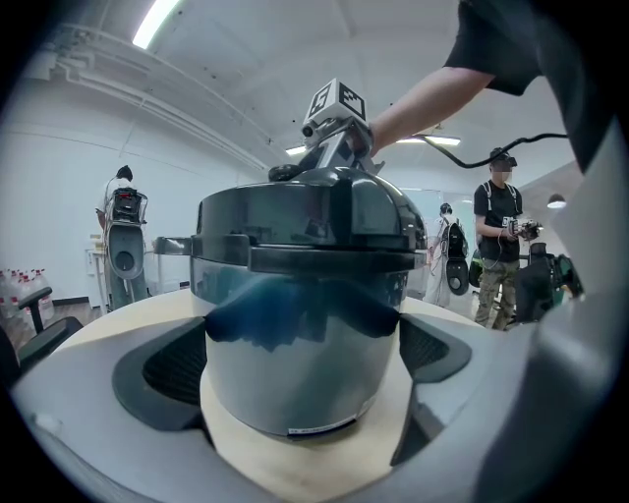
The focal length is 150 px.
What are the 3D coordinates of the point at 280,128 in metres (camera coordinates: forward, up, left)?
(3.054, 3.035, 0.782)

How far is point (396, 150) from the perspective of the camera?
3114 millimetres

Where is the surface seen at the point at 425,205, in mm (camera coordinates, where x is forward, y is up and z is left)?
(3036, 1067, -2772)

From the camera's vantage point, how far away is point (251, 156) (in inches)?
110.09

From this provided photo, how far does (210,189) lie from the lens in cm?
259.3

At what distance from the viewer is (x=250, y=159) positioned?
9.395 ft

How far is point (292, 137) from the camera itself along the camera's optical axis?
3204 mm

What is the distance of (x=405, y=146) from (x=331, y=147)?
14.707ft

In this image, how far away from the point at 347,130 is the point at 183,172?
127.56 inches

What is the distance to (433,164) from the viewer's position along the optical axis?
2.812m

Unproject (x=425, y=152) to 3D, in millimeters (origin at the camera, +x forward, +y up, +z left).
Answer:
(2838, 2477, -2897)

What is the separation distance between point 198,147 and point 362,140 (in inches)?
139.35

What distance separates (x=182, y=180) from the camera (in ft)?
6.591

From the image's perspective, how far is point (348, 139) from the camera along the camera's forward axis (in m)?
0.172

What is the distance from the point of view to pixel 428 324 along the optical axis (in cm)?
9.9
